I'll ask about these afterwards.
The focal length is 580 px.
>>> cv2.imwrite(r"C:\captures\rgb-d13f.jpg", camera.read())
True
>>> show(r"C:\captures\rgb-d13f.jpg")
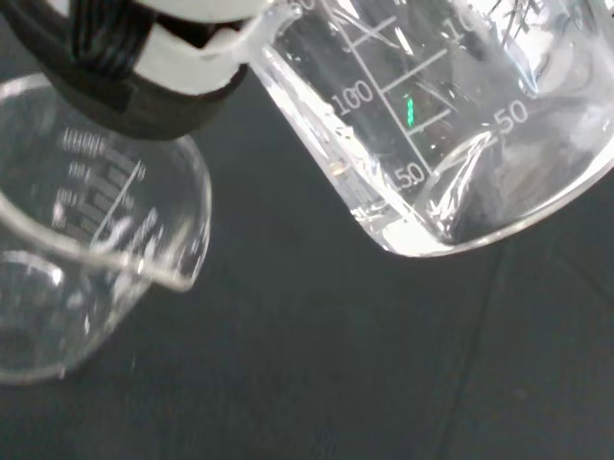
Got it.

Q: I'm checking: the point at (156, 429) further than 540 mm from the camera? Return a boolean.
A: False
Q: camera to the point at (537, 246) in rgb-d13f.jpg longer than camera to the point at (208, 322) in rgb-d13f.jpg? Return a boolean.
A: True
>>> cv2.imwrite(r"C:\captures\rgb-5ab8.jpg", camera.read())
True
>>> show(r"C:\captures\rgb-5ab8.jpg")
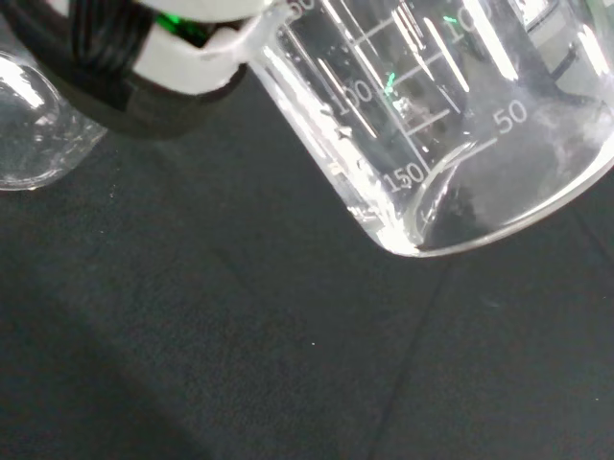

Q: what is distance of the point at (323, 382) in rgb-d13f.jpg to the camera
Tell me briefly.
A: Approximately 300 mm.
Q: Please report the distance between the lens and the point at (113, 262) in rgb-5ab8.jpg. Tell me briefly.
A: It's 215 mm away.
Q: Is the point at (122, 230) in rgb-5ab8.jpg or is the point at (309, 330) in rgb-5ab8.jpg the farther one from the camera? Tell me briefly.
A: The point at (309, 330) in rgb-5ab8.jpg, I'd say.
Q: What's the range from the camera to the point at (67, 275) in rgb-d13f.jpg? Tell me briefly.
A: Somewhere near 250 mm.
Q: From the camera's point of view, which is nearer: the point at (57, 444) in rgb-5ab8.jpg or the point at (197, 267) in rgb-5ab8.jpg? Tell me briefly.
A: The point at (57, 444) in rgb-5ab8.jpg is closer.
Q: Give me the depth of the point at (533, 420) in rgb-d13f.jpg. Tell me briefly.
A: Approximately 378 mm.
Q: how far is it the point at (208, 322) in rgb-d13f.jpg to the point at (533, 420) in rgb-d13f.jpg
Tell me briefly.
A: I'd say 228 mm.
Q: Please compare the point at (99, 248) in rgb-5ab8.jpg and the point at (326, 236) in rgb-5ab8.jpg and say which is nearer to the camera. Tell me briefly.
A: the point at (99, 248) in rgb-5ab8.jpg
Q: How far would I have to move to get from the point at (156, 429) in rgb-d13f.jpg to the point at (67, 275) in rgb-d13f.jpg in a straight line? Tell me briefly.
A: About 75 mm.
